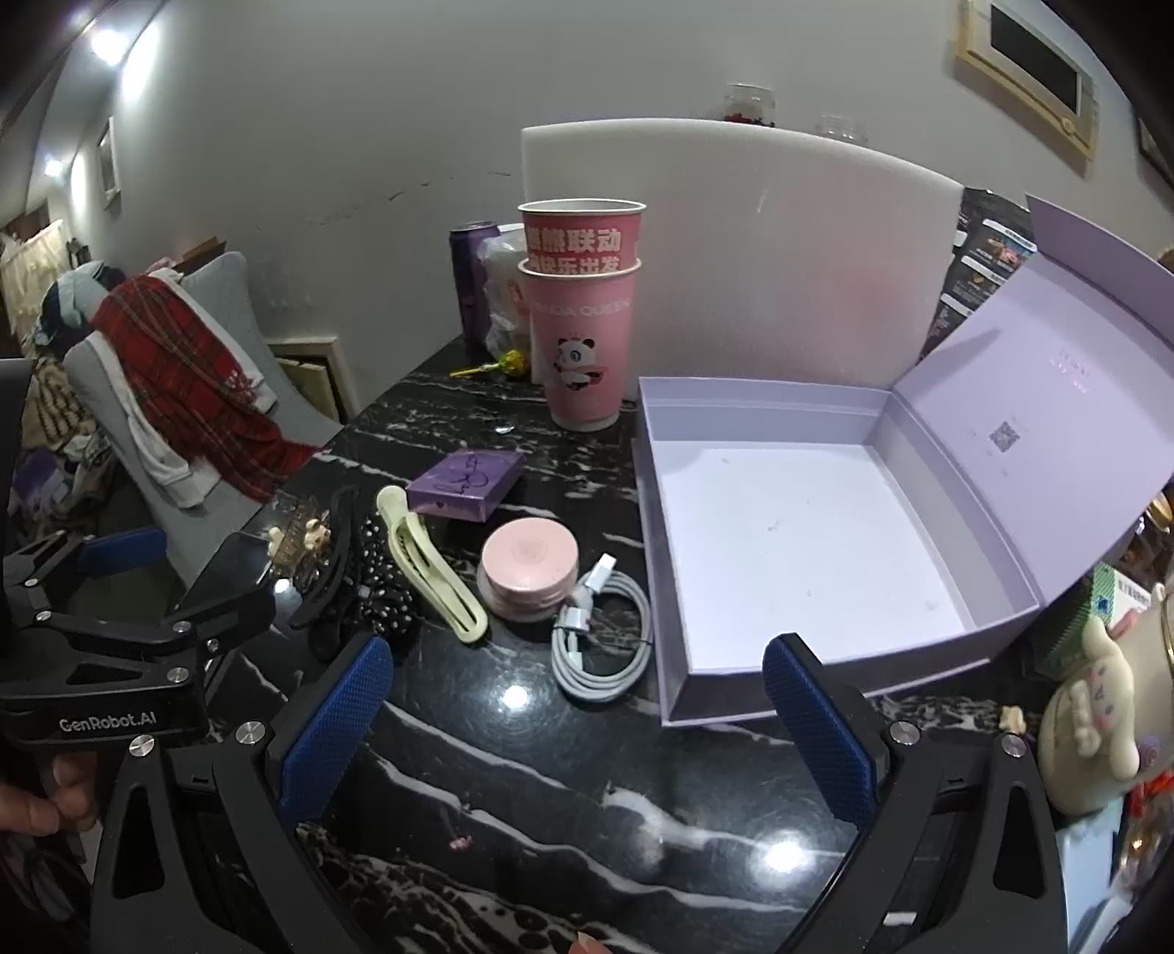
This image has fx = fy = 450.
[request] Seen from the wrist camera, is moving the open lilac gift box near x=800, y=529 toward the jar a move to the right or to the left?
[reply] left
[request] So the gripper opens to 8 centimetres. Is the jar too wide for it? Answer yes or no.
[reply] no
